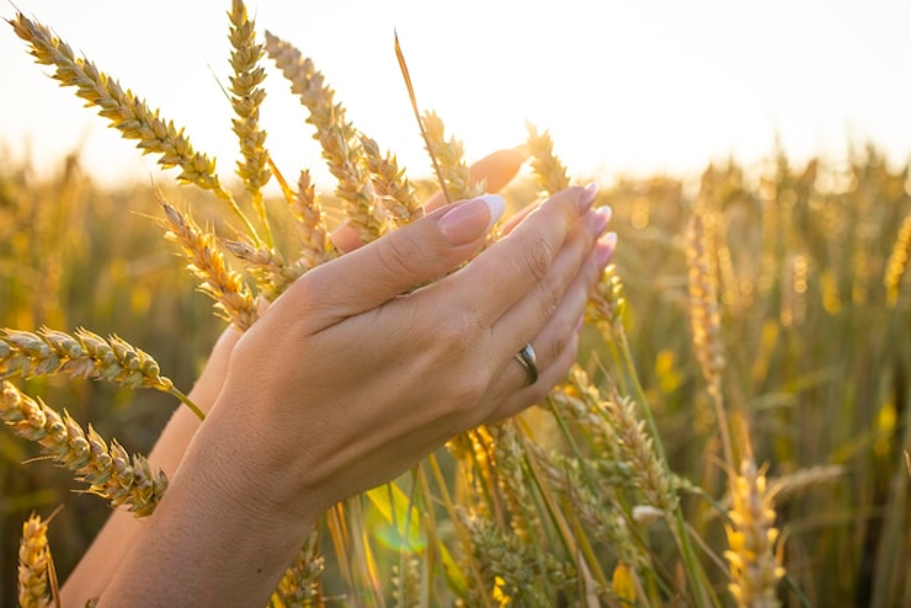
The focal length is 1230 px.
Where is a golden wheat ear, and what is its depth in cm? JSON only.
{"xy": [125, 112], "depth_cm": 39.3}
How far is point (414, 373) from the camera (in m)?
0.417
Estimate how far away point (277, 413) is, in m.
0.408
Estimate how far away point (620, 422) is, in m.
0.446
